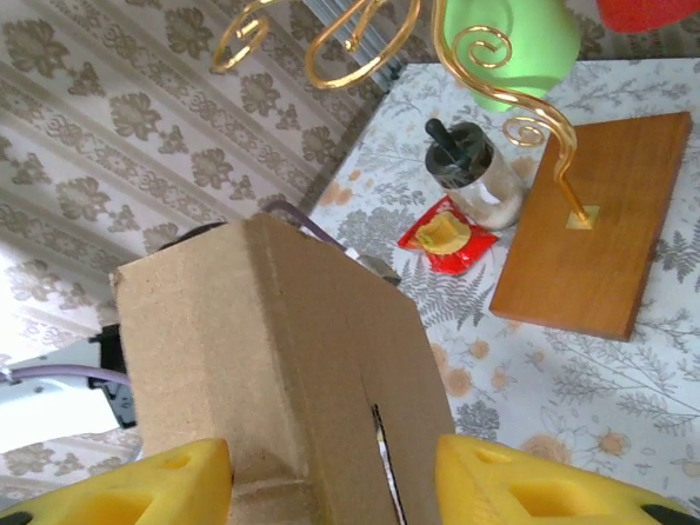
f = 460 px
Input: The red packet at pixel (447, 234) — how far ahead of the fingertips along the approach axis? A rough figure will do. Spell it out.
Output: forty-one centimetres
Input: The small black-lidded jar at pixel (471, 171) — how far ahead of the fingertips along the approach axis? A rough figure will do. Spell it out.
Output: thirty-six centimetres
Input: Is the small black-lidded jar at pixel (471, 171) positioned to the left or right of the gripper in this frame?
Output: right
Input: The red packet at pixel (447, 234) right of the gripper? Reply YES or NO.
Output: YES
